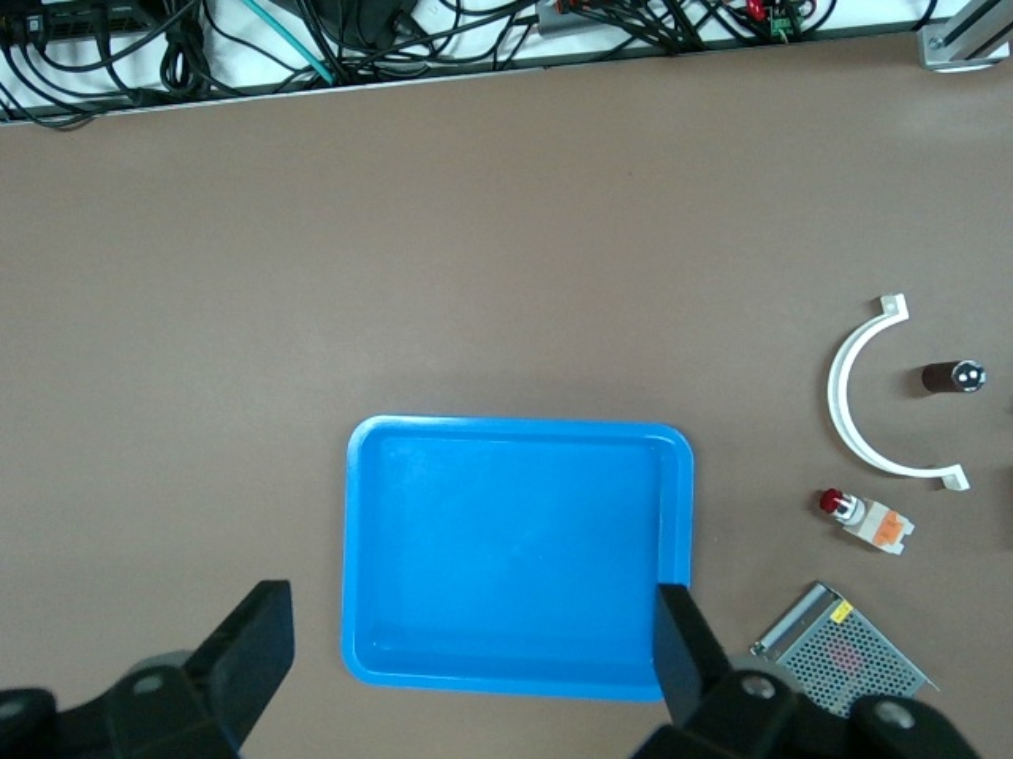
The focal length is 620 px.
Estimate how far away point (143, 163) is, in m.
0.646
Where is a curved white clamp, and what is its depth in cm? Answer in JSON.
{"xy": [895, 307], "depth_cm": 58.4}
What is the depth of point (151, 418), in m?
0.638
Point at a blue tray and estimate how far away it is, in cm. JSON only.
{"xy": [512, 544], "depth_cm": 61.5}
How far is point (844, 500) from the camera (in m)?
0.581
